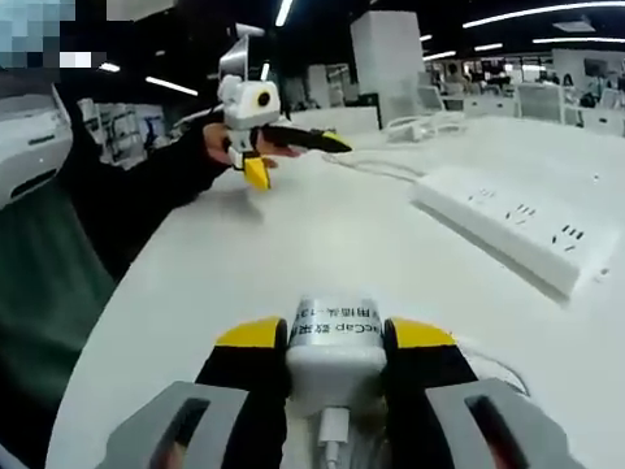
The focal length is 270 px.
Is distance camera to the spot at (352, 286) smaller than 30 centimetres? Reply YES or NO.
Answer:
YES
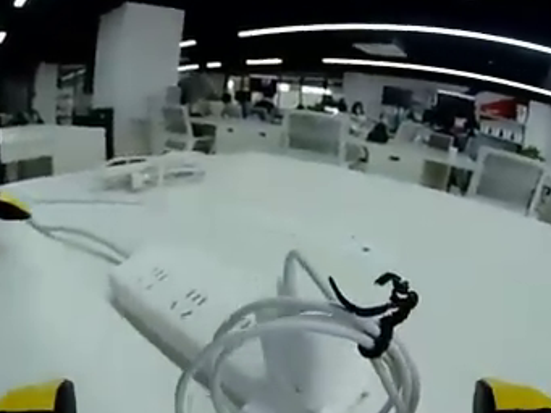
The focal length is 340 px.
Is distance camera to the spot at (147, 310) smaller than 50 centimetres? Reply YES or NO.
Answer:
YES
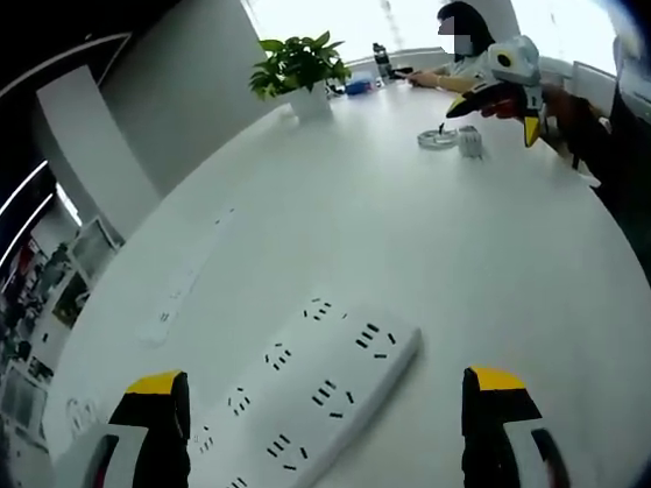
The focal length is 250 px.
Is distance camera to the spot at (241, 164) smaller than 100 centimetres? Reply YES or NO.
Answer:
YES
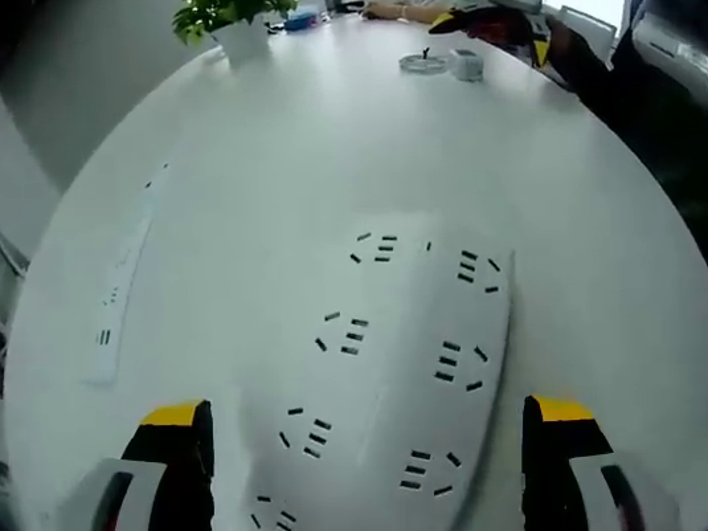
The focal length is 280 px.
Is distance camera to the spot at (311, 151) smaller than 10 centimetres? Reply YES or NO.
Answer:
NO
